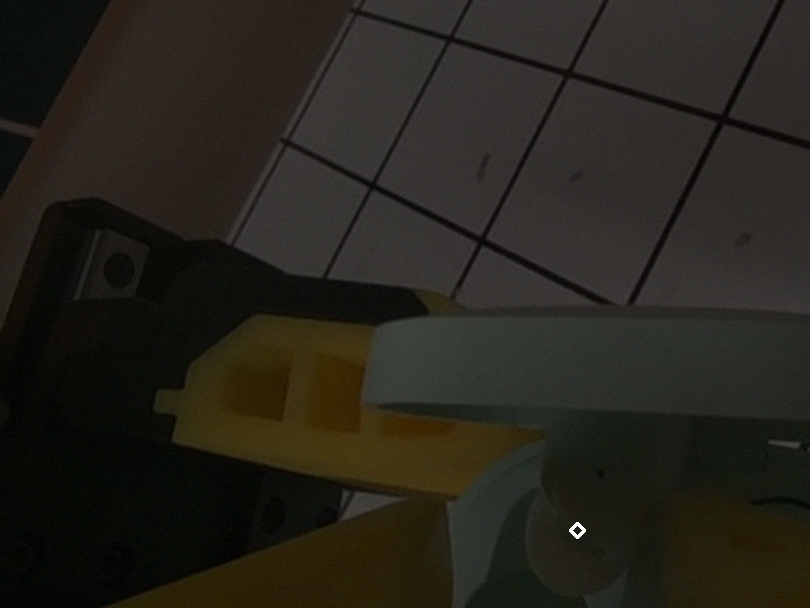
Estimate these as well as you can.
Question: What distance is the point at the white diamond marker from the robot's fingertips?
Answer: About 0.4cm from the point at the white diamond marker.

